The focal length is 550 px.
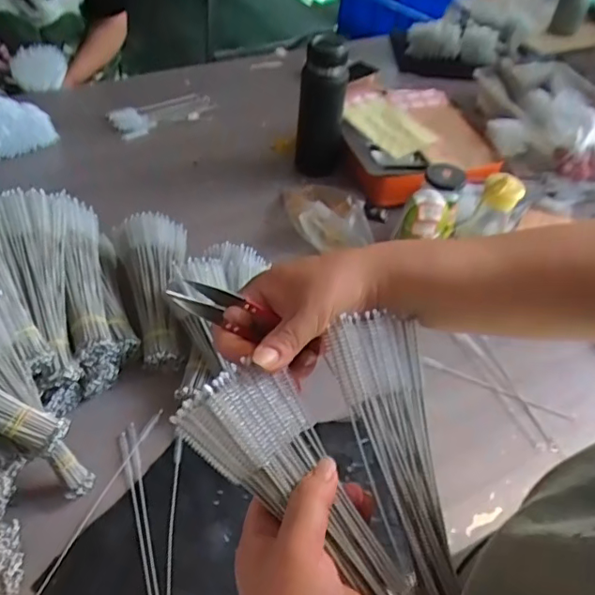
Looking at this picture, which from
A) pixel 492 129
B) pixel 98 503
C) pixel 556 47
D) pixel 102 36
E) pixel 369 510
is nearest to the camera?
pixel 369 510

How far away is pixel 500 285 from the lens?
1.210ft

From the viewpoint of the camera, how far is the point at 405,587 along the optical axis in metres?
0.314

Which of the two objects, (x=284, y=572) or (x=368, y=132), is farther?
(x=368, y=132)

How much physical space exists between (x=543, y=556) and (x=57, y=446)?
20.61 inches

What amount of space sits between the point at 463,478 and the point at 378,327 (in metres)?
0.383

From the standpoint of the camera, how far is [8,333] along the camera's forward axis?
55.4 cm

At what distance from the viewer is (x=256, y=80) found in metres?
1.213

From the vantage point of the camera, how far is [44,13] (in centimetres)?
113.8

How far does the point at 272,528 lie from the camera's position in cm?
32.3

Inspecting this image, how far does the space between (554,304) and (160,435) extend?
0.471 m

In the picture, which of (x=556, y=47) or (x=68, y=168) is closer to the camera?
(x=68, y=168)

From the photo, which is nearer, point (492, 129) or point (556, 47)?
point (492, 129)

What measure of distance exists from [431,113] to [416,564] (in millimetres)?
1065

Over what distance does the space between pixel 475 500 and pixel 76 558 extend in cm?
44.6

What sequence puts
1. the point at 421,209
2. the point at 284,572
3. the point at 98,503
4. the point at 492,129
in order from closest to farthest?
the point at 284,572 < the point at 98,503 < the point at 421,209 < the point at 492,129

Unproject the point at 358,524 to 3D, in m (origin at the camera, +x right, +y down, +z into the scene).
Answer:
(0.036, 0.134, 0.324)

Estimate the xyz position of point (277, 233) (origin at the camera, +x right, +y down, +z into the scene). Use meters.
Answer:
(-0.034, -0.108, 0.922)

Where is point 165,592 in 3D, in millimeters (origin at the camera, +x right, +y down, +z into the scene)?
(-132, 296, 548)

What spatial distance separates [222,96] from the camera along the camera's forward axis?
1.127 m

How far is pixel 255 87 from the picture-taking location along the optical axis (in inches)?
46.97

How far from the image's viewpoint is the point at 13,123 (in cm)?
94.7

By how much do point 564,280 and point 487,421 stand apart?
401 millimetres
